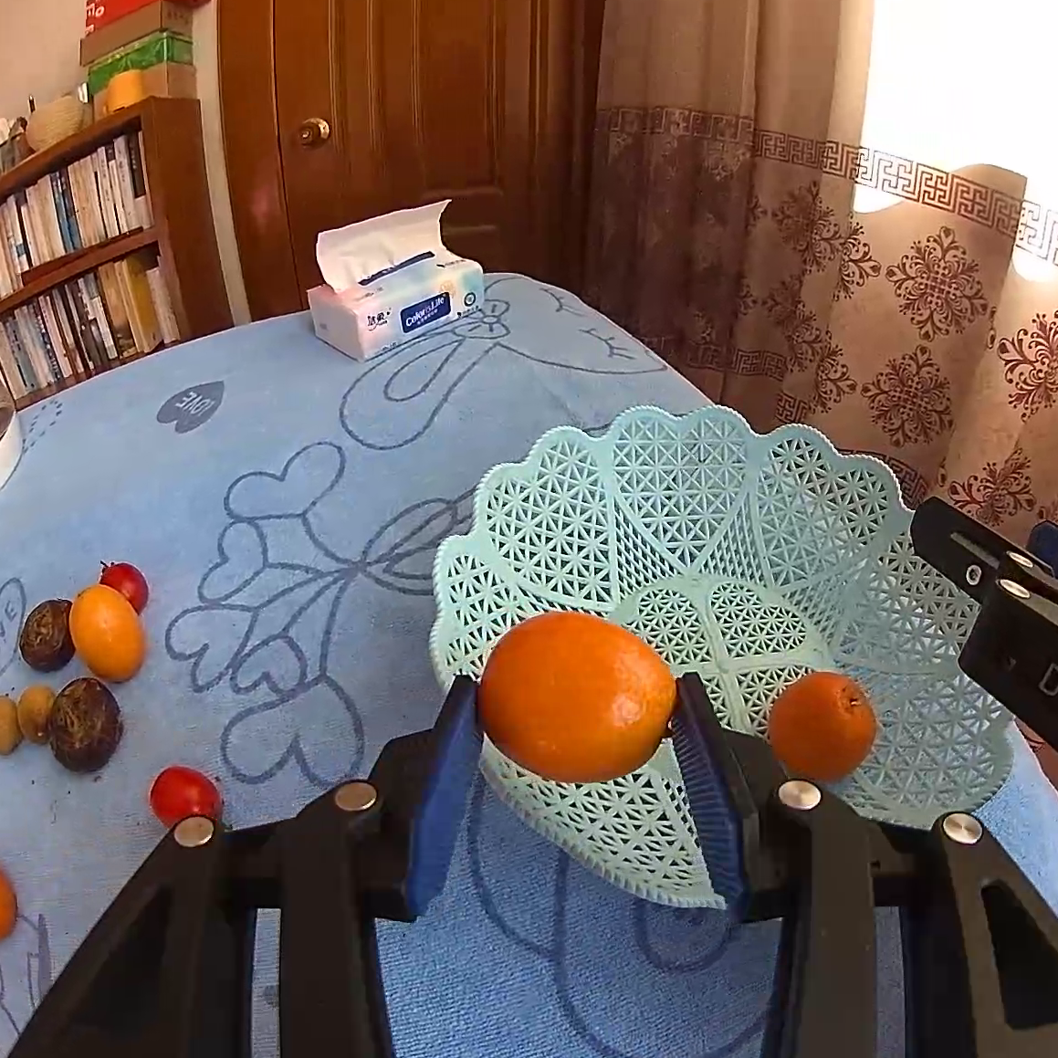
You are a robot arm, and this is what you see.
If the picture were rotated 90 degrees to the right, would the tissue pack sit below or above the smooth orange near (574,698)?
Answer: Above.
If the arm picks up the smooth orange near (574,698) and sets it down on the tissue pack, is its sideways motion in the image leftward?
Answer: Yes.
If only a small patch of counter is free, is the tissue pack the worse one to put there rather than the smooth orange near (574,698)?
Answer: Yes.
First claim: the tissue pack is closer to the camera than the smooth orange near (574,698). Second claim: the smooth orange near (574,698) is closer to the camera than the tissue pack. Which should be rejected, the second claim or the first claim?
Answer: The first claim.
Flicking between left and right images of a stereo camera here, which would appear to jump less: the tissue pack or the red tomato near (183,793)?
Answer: The tissue pack.
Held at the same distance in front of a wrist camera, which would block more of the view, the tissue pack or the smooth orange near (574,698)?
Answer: The tissue pack.
